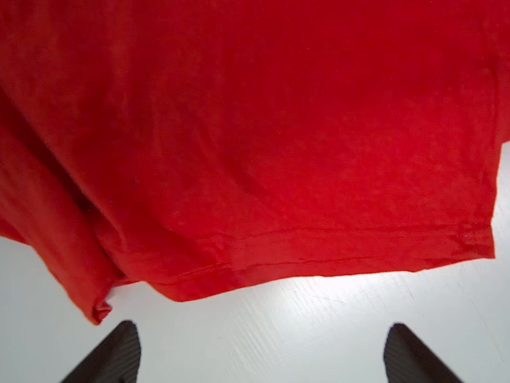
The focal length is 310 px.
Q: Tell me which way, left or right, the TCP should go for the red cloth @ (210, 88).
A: Should be left.
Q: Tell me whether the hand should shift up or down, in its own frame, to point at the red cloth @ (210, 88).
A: The gripper should go up.
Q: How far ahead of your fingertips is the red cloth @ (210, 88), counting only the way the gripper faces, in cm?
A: 13.3 cm ahead.
